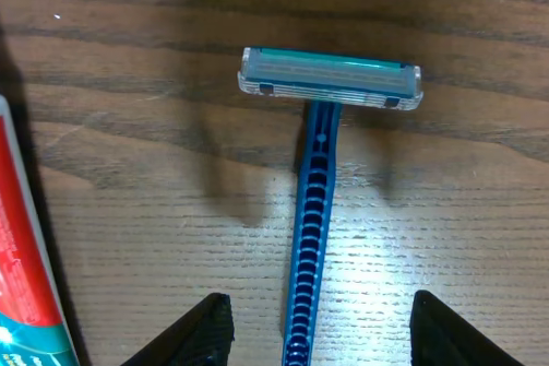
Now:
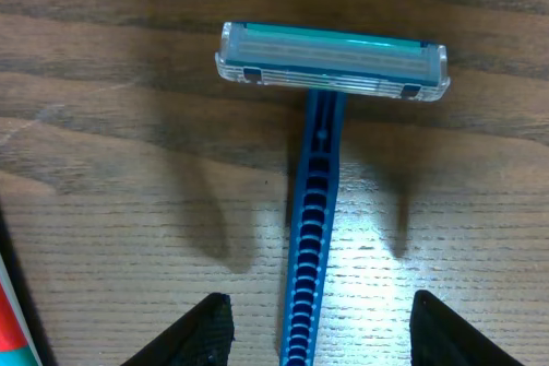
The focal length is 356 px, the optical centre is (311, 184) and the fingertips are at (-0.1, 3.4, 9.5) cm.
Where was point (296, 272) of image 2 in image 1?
[299, 259]
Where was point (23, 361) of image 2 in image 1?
[57, 337]
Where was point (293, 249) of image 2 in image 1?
[296, 237]
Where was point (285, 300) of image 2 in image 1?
[289, 285]
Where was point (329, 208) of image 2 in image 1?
[327, 200]
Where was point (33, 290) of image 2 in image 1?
[68, 274]
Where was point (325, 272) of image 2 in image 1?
[324, 258]
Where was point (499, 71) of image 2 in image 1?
[468, 86]
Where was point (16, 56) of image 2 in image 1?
[70, 72]
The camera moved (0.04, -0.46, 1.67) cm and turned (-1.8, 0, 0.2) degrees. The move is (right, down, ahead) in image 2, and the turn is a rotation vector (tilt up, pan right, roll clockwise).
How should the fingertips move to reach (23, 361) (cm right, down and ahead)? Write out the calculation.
Match in image 1: (57, 337)
Lens distortion: small
Without the rotation = (57, 337) rotated by (1.8, 0, -0.2) degrees = (61, 325)
Shift in x = 61 − 23 = 38 px
Pixels from centre = 61 − 311 = -250 px
Depth = (focal length × move right − pixels from centre × move ahead) ÷ shift = (356 × 0.04 − (-250) × 1.67) ÷ 38 = (14.24 − (-417.5)) ÷ 38 = 431.74 ÷ 38 = 11.4 cm
Right of the camera ≈ -9.4 cm
Down from the camera ≈ 5.7 cm
Offset = (right, down, depth) − fingertips = (-9.4, 5.7, 11.4) − (-0.1, 3.4, 9.5) = (-9.3, 2.3, 1.9) cm
Between the fingers? no
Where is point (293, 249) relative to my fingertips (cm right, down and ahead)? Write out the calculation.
Match in image 1: (296, 237)
Lens distortion: small
Without the rotation = (296, 237) rotated by (1.8, 0, -0.2) degrees = (296, 226)
Shift in y = 226 − 249 = -23 px
Pixels from centre = 226 − 184 = 42 px
Depth = (focal length × move down − pixels from centre × move ahead) ÷ shift = (356 × (-0.46) − 42 × 1.67) ÷ (-23) = (-163.76 − 70.14) ÷ (-23) = -233.9 ÷ (-23) = 10.2 cm
Right of the camera = (x − centre x) × depth ÷ focal length = (293 − 311) × 10.2 ÷ 356 = -0.5 cm
Down from the camera = (y − centre y) × depth ÷ focal length = (249 − 184) × 10.2 ÷ 356 = 1.9 cm
Offset = (right, down, depth) − fingertips = (-0.5, 1.9, 10.2) − (-0.1, 3.4, 9.5) = (-0.4, -1.5, 0.7) cm
Between the fingers? maybe
